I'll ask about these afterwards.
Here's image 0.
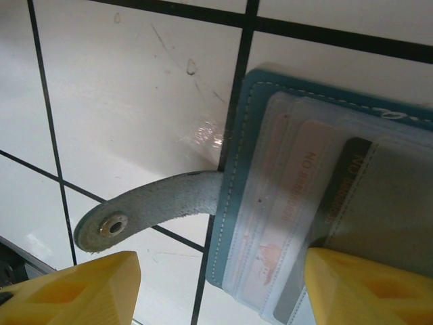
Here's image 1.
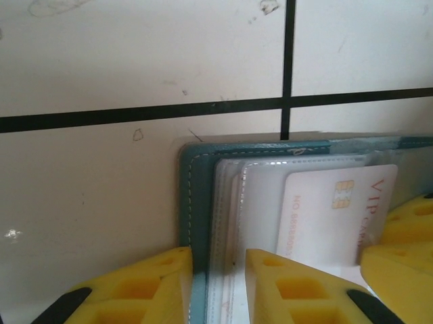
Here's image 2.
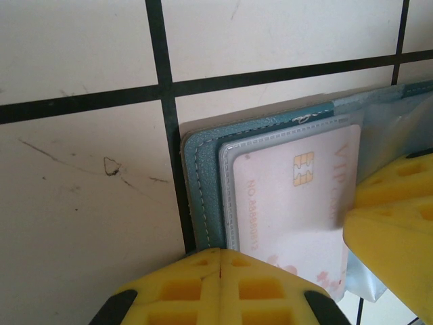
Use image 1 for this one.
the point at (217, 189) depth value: 8.7 cm
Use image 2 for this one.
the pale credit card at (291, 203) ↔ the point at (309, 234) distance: 1.9 cm
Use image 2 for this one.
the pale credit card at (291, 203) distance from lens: 9.5 cm
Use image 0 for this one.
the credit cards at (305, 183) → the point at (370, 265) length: 2.9 cm
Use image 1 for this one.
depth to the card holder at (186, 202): 8.8 cm
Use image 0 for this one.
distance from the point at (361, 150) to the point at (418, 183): 1.6 cm
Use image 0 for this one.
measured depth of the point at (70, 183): 15.7 cm
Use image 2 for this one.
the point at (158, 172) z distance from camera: 7.8 cm
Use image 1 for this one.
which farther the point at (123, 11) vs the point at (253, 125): the point at (253, 125)
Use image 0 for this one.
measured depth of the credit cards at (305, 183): 8.2 cm
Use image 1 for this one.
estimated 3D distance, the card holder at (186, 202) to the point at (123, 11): 5.7 cm
